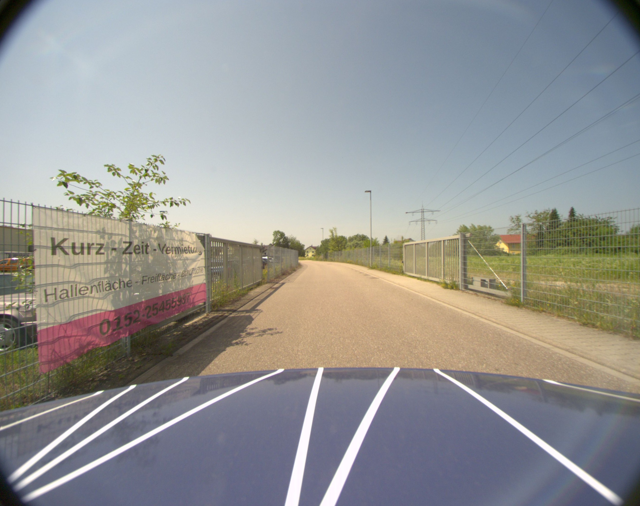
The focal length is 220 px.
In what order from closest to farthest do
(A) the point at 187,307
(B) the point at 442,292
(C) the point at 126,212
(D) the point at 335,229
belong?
(C) the point at 126,212 → (A) the point at 187,307 → (B) the point at 442,292 → (D) the point at 335,229

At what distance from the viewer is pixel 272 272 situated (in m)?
13.7

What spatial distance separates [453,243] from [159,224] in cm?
967

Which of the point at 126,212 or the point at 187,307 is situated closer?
the point at 126,212

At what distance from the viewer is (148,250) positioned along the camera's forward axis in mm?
3827

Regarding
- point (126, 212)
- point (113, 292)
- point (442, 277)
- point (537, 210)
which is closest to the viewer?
point (113, 292)

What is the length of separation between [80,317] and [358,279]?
40.7ft

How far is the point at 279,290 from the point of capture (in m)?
10.5

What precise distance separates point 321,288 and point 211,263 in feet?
18.3

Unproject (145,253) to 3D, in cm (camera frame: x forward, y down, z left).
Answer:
(375, -3, 294)

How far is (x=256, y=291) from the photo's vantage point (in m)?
10.4

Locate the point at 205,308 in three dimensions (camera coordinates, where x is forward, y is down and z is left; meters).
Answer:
(5.80, 1.37, 2.98)

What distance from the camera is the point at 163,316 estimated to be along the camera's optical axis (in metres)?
4.17

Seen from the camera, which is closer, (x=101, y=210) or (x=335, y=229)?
(x=101, y=210)

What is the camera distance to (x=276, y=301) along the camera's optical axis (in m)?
8.24

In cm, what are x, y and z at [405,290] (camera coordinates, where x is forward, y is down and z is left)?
(947, 147, -355)

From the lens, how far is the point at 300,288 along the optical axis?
11196 millimetres

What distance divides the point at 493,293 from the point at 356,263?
2358 cm

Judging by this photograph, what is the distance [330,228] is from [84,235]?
45.1 meters

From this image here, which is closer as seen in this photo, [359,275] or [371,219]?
[359,275]

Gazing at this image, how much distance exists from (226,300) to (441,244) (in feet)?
29.5

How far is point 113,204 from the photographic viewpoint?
12.8 feet

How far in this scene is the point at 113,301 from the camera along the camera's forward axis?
3.19 metres
